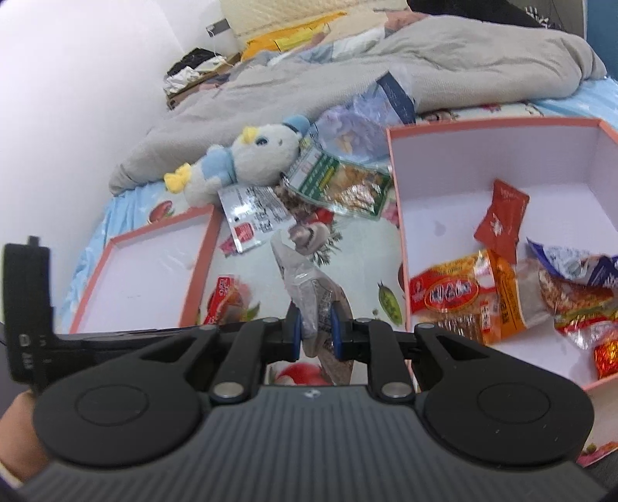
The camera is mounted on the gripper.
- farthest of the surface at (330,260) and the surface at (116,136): The surface at (116,136).
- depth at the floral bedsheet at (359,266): 35.0 centimetres.
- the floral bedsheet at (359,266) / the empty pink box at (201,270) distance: 22.8 centimetres.
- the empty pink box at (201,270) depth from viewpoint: 40.2 centimetres.
